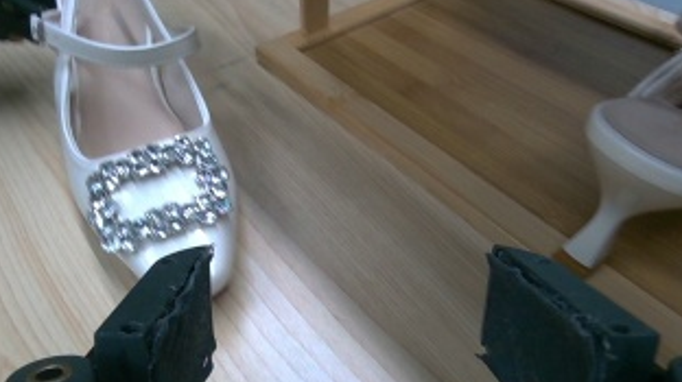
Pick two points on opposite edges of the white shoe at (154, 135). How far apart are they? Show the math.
Actual size ≈ 6.7 cm
Edges: (66, 158), (210, 122)
Apparent size = √((210 − 66)² + (158 − 122)²) = 148 px
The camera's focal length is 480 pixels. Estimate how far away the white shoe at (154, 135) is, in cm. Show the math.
Depth = focal length × actual size ÷ apparent size = 480 × 6.7 ÷ 148 = 21.7 cm
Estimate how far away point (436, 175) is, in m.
0.238
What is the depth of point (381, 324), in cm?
19.9
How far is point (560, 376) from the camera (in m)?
0.077
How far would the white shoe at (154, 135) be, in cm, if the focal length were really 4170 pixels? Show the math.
Depth = focal length × actual size ÷ apparent size = 4170 × 6.7 ÷ 148 = 188.8 cm
